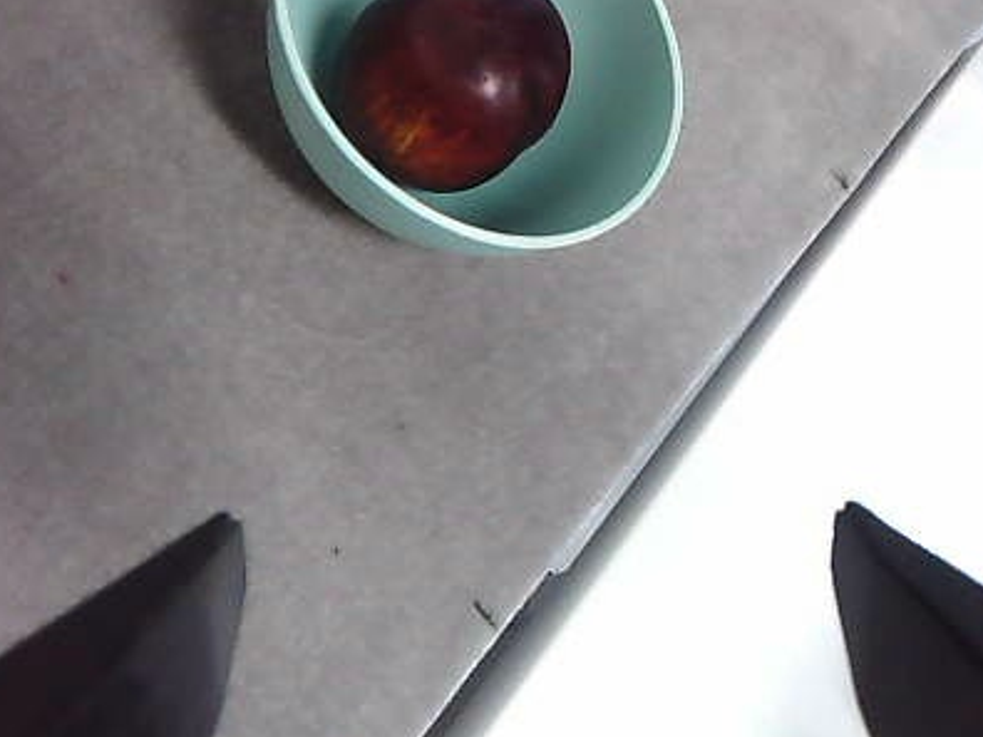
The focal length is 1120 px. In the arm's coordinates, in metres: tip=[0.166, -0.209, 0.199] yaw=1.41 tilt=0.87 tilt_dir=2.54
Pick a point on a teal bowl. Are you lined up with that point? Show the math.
Teal bowl: pixel (604, 182)
Where the gripper would land if it went straight down: (214, 663)
Error right in the picture ≈ 0.087 m
Error up in the picture ≈ 0.129 m
Picture right, in the arm's axes = (cos(yaw), sin(yaw)) = (cos(1.41), sin(1.41)) = (0.160, 0.987)
Picture up, in the arm's axes = (-sin(yaw), cos(yaw)) = (-0.987, 0.160)
Move = error right · picture right + error up · picture up = 0.087 · (0.160, 0.987) + 0.129 · (-0.987, 0.160) = (-0.113, 0.107) m
Goal = tip + move = (0.166, -0.209) + (-0.113, 0.107) = (0.053, -0.102) m
Length of the move = √((-0.113)² + 0.107²) = 0.156 m
Lined up (within 0.02 m)? 0.156 ≥ 0.02, so no
